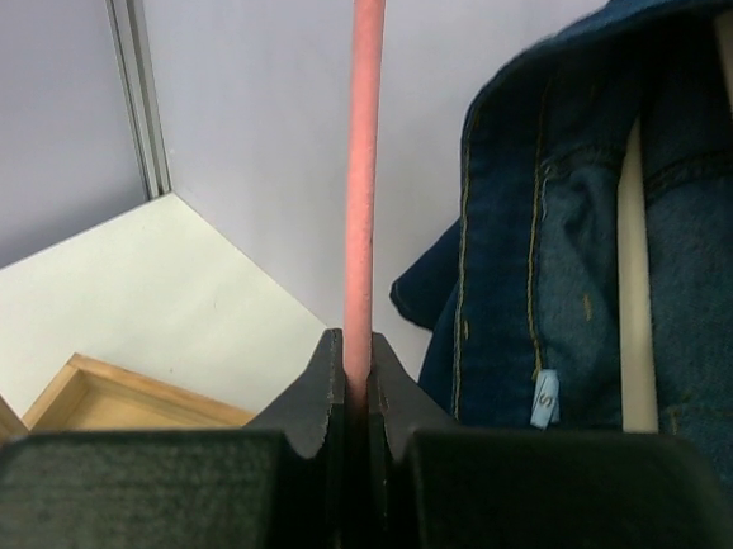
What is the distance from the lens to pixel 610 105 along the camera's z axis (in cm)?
17.3

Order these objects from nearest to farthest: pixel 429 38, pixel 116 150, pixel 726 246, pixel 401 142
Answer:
pixel 726 246 → pixel 429 38 → pixel 401 142 → pixel 116 150

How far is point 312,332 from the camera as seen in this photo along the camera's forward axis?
2.149 feet

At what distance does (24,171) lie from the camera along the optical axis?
608 mm

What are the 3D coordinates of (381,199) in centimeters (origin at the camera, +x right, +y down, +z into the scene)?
(1.4, -7.1, 47.4)

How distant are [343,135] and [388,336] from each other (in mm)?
239

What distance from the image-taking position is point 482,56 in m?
0.34

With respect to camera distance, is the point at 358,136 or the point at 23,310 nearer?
the point at 358,136

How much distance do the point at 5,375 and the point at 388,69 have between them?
52.2 centimetres

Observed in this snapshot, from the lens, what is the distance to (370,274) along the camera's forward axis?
10.6 centimetres

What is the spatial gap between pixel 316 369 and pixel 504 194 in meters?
0.11

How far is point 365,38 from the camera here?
0.317ft

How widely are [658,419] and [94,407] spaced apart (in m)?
0.55

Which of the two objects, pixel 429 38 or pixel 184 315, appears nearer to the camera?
pixel 429 38

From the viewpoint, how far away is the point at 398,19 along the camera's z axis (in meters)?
0.36

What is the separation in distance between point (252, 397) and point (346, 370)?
0.51 meters

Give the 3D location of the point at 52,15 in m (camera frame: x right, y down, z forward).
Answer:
(-0.336, -0.277, 0.525)

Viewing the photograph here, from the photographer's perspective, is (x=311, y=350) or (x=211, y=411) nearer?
(x=211, y=411)

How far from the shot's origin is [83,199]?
2.287 feet

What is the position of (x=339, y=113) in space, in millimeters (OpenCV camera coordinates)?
(-25, -147, 454)

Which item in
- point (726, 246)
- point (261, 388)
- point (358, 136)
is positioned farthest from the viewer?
point (261, 388)

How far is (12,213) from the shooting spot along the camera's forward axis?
0.63 m

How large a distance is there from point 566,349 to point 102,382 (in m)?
0.50
